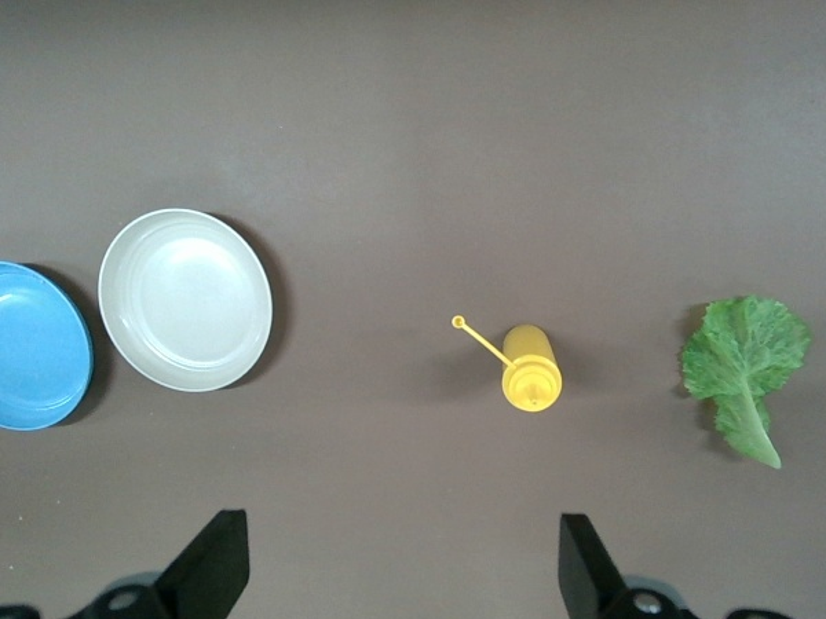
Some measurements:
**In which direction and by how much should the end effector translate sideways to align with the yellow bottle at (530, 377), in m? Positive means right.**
+0.081

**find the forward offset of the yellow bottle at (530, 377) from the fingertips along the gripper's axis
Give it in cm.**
25.2

